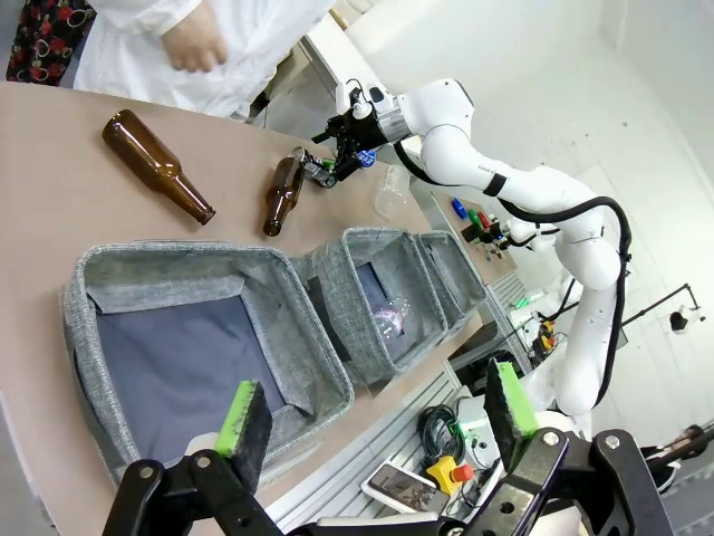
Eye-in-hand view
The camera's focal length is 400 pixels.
[request] Taking depth into account, what's the distance between the surface at (285, 469) and the surface at (26, 443)? Measure in millimeters. Return JSON.
[reply] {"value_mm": 275}
[request] Camera-to-surface at (446, 265) range? Measure in millimeters. Return JSON.
[reply] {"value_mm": 1146}
[request] Estimate the distance between the camera and the surface at (498, 118). Measure in millimeters. Return JSON.
[reply] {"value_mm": 3119}
[request] Looking at this photo, is the surface at (285, 469) farther from the camera than the surface at (165, 210)? Return JSON.
[reply] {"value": false}
[request] I'd like the distance from the camera to the surface at (26, 443). Measure in millimeters. Return JSON.
[reply] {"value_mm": 232}
